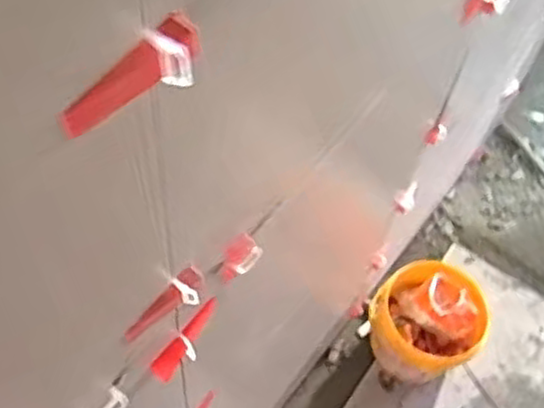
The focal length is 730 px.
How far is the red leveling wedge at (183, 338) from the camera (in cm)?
66.9
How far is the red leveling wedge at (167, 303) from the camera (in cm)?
55.6
